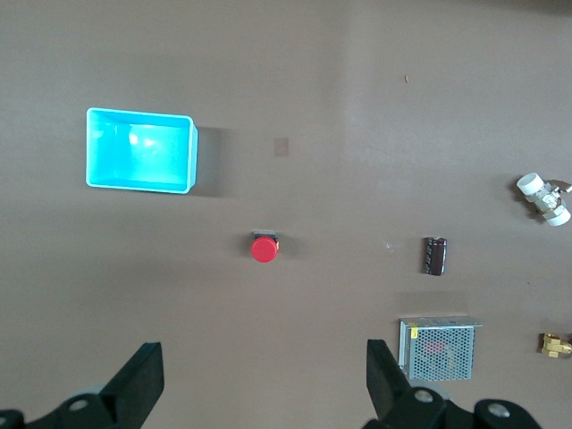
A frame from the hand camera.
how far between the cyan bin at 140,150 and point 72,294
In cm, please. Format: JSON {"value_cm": 27}
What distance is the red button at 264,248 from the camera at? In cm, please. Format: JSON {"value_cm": 52}
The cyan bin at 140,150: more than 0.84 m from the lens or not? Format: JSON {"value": false}
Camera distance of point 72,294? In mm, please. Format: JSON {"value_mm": 585}
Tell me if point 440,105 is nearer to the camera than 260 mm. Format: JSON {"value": false}
